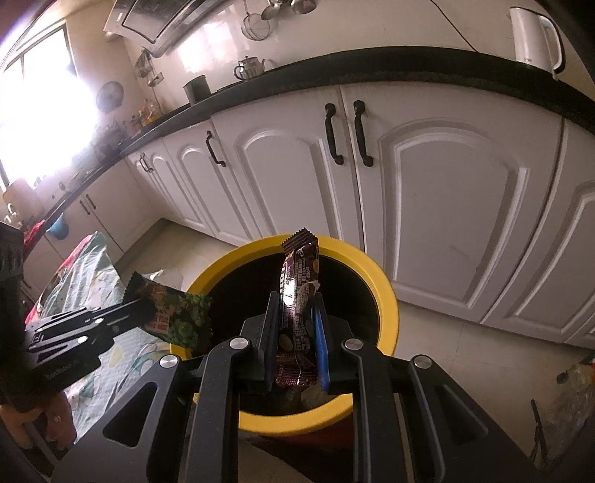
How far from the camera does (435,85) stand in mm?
225

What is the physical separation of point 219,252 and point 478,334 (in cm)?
126.4

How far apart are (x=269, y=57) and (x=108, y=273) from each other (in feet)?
3.607

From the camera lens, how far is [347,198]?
497 millimetres

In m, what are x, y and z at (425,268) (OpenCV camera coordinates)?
(0.318, 0.060, 0.491)

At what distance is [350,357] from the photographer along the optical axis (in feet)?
0.245

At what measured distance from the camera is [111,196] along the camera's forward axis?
1.209 m

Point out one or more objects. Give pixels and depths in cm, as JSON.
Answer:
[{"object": "chocolate bar wrapper", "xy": [299, 293], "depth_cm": 11.2}, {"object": "green snack wrapper", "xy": [178, 319], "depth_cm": 15.4}, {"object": "bin", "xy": [388, 315], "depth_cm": 21.6}]

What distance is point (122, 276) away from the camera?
1340mm

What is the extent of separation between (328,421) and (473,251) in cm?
43.6

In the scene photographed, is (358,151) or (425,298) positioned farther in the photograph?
(425,298)

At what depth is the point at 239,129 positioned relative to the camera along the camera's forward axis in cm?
51.8

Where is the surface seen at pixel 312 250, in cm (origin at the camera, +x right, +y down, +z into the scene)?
(0.9, 0.3, 12.6)

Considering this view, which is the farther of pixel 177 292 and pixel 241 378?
pixel 177 292

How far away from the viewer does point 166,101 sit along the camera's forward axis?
141.3 centimetres

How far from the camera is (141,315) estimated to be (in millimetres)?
136

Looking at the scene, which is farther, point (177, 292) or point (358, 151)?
point (358, 151)

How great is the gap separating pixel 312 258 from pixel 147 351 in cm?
23.2
